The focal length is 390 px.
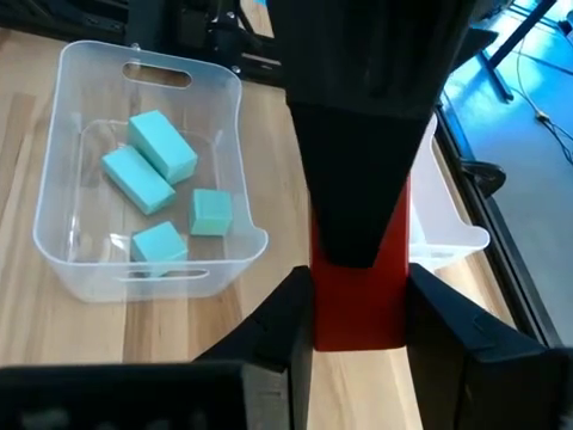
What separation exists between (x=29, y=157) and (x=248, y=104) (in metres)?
0.230

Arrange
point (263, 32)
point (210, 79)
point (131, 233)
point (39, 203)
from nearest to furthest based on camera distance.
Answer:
point (39, 203), point (131, 233), point (210, 79), point (263, 32)

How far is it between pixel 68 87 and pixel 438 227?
0.382 meters

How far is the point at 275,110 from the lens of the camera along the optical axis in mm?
480

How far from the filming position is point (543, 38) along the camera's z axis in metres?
3.890

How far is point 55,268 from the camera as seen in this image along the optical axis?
0.234m

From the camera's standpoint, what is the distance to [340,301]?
93 millimetres

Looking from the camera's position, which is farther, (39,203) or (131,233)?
(131,233)

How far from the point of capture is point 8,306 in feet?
0.901

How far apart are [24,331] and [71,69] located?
0.200m

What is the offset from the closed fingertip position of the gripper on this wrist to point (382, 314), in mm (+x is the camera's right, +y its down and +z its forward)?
(4, 6, -14)

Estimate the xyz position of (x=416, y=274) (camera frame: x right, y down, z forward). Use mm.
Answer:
(33, 15, 95)

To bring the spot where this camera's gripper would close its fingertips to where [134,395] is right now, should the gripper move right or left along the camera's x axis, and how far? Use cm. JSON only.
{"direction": "left", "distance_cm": 3.4}

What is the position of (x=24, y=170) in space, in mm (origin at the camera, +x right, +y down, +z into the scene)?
(-212, -36, 330)

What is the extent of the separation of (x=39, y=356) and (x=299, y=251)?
216mm

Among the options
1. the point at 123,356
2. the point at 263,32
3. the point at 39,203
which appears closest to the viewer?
the point at 39,203

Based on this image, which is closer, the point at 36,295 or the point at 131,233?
the point at 36,295

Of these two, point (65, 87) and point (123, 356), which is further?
point (65, 87)

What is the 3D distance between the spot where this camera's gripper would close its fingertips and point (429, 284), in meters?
0.024

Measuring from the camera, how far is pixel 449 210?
41.6cm

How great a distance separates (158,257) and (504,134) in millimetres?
2874

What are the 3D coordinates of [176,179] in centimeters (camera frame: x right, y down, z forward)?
(-9.9, -3.2, 36.0)

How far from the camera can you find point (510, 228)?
2017 millimetres

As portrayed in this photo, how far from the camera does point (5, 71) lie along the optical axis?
0.375m

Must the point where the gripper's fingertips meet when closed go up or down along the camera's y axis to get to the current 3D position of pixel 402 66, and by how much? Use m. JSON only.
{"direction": "up", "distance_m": 0.044}

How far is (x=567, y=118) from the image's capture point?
3.076 m

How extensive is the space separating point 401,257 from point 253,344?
0.145ft
